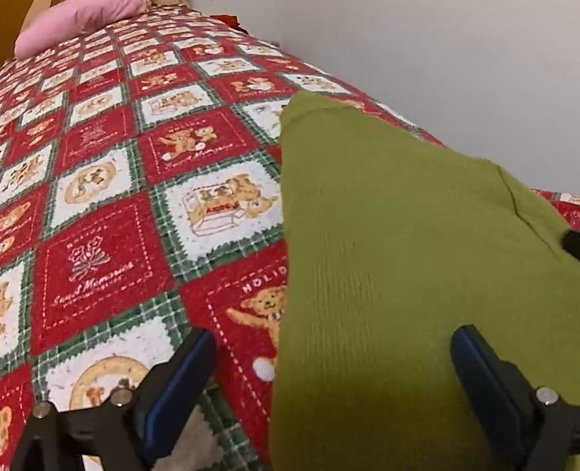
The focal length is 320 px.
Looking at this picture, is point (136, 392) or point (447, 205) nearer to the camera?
point (136, 392)

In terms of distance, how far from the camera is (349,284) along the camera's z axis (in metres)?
0.113

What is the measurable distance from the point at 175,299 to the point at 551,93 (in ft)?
3.497

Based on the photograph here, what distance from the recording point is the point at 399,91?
1191 millimetres

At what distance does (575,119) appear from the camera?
0.600m

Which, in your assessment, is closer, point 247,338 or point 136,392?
point 136,392

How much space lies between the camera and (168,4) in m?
1.149

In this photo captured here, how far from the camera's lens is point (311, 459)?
76mm

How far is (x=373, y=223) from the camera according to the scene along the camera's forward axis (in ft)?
0.433

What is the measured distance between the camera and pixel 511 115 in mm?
800

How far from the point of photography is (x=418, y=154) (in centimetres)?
17.3

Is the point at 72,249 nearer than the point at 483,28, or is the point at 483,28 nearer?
the point at 72,249

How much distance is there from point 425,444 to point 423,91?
4.202ft

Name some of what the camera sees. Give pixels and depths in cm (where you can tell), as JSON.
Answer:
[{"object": "pink pillow", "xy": [79, 18]}, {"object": "olive green ribbed garment", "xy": [416, 265], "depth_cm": 11.8}]

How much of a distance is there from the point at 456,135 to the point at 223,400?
3.983 ft

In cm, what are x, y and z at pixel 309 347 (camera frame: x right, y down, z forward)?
(0.6, 3.6, 9.9)

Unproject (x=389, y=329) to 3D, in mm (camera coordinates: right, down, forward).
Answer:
(33, 32, 100)

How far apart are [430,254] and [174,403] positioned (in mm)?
109
